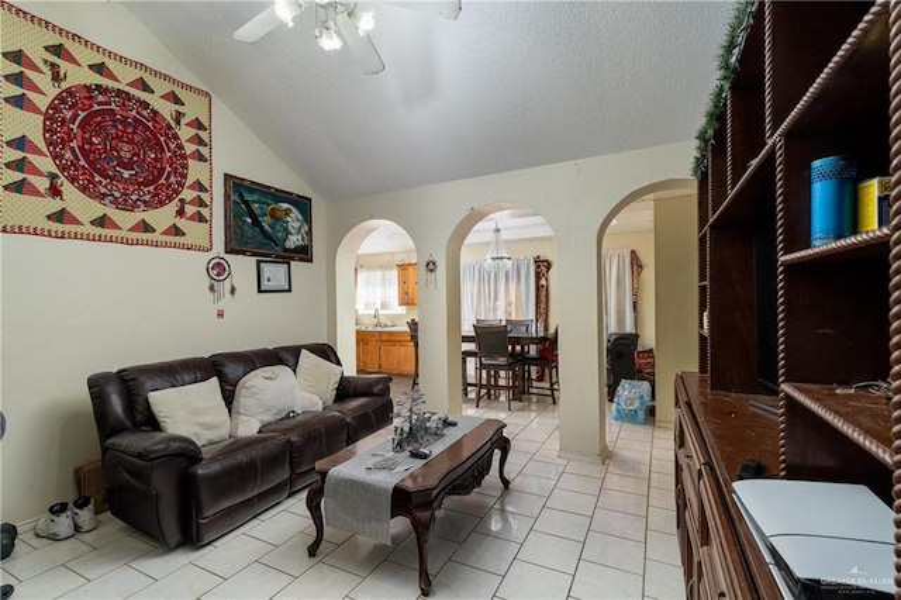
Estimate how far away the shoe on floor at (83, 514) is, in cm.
235.7
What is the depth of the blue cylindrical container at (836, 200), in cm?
76.3
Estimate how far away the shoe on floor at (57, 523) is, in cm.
228.5
